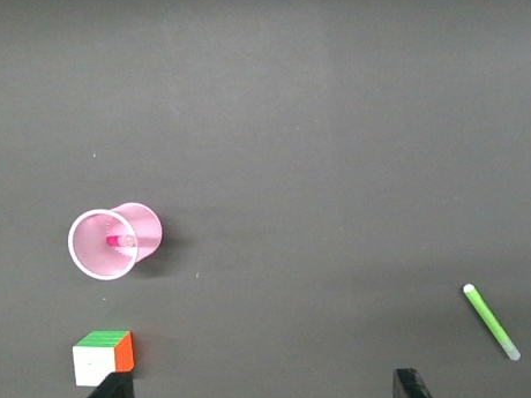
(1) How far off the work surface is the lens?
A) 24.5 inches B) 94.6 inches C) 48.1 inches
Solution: A
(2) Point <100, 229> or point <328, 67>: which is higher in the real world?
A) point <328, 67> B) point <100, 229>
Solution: B
